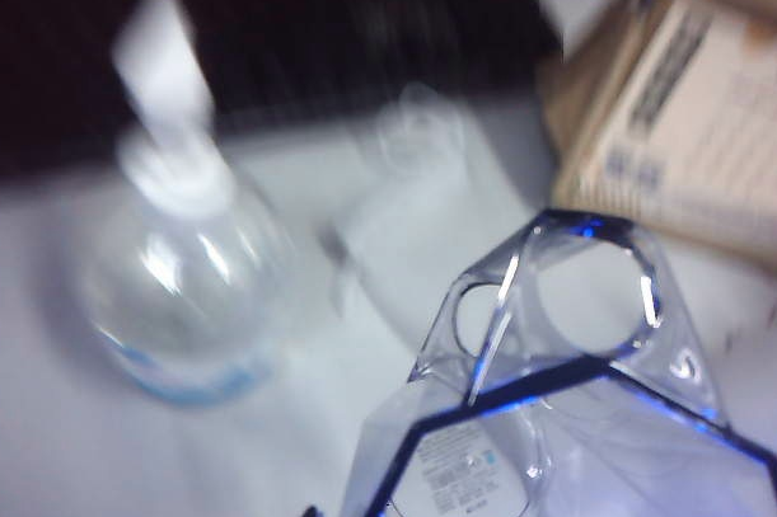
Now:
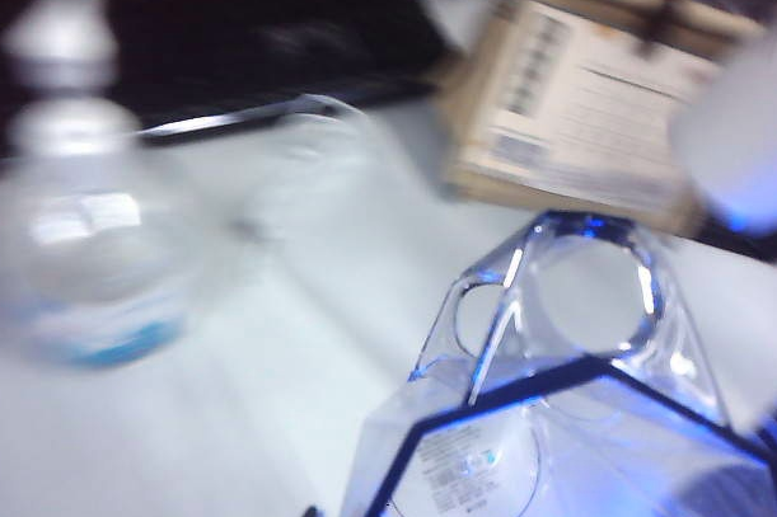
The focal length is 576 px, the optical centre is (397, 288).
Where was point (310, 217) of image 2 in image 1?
[405, 237]
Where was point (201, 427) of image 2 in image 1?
[286, 474]
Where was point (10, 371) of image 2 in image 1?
[94, 400]
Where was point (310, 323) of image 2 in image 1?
[401, 360]
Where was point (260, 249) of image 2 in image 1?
[353, 273]
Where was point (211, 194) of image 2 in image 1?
[302, 206]
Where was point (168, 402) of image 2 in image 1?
[253, 443]
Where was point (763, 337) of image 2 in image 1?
out of view
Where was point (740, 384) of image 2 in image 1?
out of view
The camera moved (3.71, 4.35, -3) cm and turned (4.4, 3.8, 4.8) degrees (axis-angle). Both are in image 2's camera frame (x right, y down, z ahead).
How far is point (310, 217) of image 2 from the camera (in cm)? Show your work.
In image 1: (405, 237)
Lens distortion: small
Without the rotation = (405, 237) rotated by (-4.4, -3.8, -4.8) degrees = (364, 282)
Disparity in y = 282 - 217 = 65 px
Pixels from centre = 282 - 288 = -6 px
Depth = (focal length × move down - pixels from centre × move ahead) / disparity = (576 × 4.35 - (-6) × (-3)) / 65 = (2505.6 - 18) / 65 = 2487.6 / 65 = 38.3 cm
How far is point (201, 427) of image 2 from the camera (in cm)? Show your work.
In image 1: (286, 474)
Lens distortion: small
Without the rotation = (286, 474) rotated by (-4.4, -3.8, -4.8) degrees = (261, 538)
Disparity in y = 538 - 427 = 111 px
Pixels from centre = 538 - 288 = 250 px
Depth = (focal length × move down - pixels from centre × move ahead) / disparity = (576 × 4.35 - 250 × (-3)) / 111 = (2505.6 - (-750)) / 111 = 3255.6 / 111 = 29.3 cm
